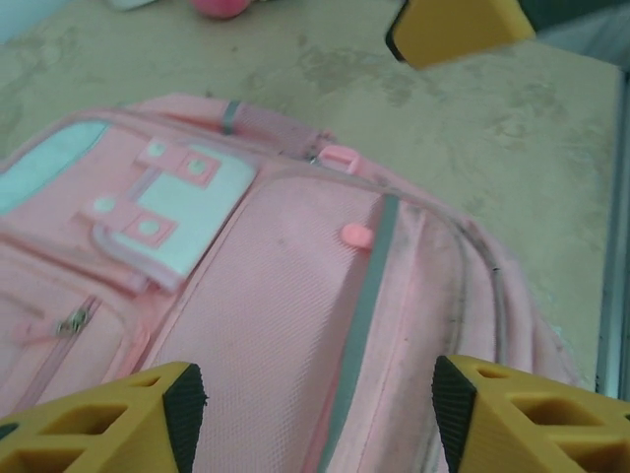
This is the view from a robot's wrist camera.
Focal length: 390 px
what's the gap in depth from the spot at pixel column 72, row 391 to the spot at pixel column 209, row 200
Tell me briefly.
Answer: Something like 0.059 meters.
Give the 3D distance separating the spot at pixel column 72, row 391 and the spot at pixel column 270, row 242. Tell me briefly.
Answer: Roughly 0.124 meters in a straight line.
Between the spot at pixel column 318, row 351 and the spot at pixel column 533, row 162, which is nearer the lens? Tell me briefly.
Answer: The nearer one is the spot at pixel column 318, row 351.
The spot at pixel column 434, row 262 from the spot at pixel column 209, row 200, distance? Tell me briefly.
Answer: About 0.142 meters.
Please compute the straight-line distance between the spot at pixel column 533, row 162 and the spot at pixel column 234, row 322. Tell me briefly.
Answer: Approximately 0.363 meters.
